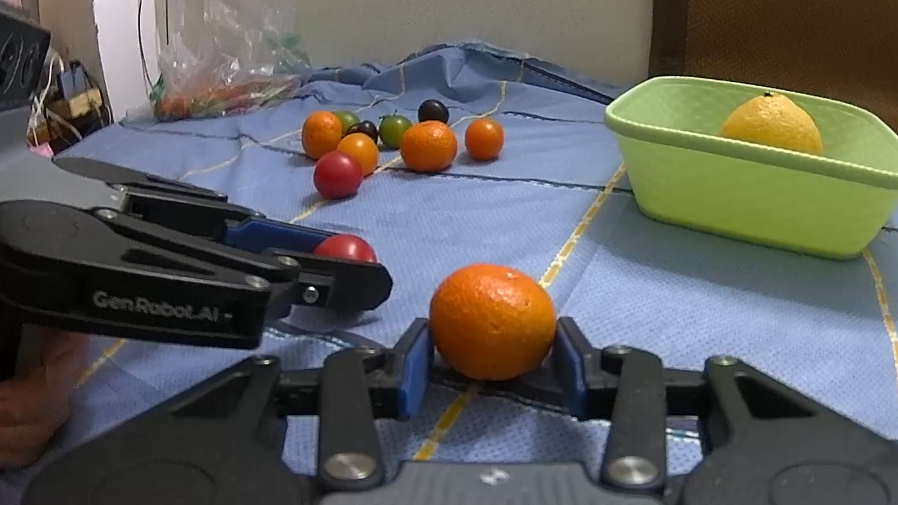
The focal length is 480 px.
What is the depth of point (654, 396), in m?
0.076
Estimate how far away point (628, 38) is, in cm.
50.4
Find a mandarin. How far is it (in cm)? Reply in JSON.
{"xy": [493, 320], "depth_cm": 12.5}
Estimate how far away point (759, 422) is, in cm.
6.1
